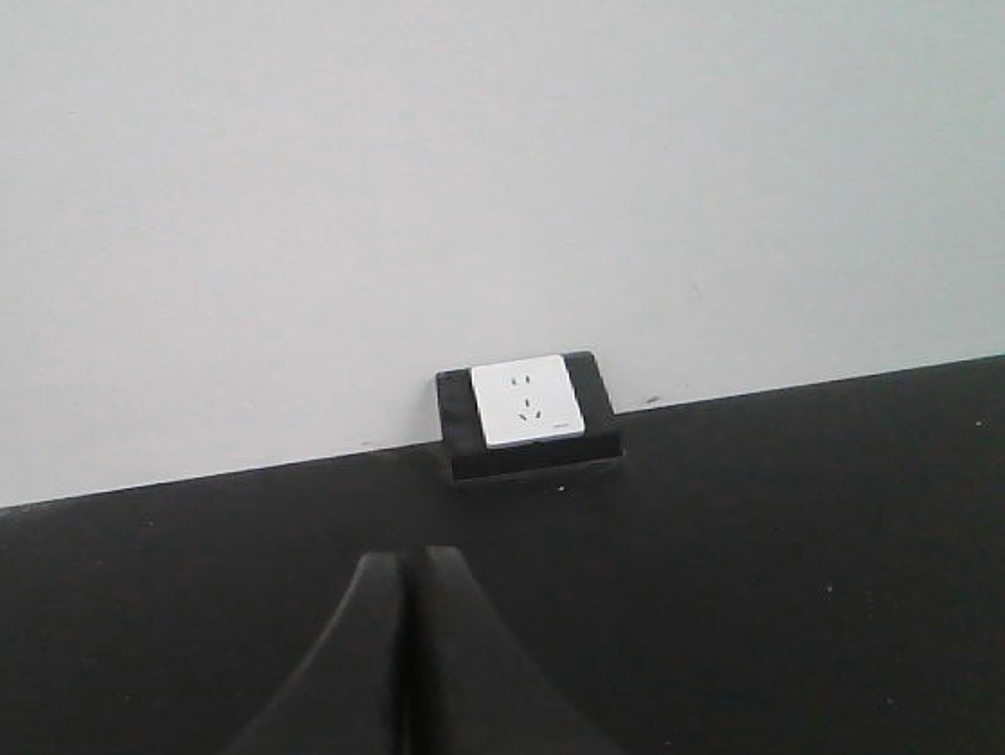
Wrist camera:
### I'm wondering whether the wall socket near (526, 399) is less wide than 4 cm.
no

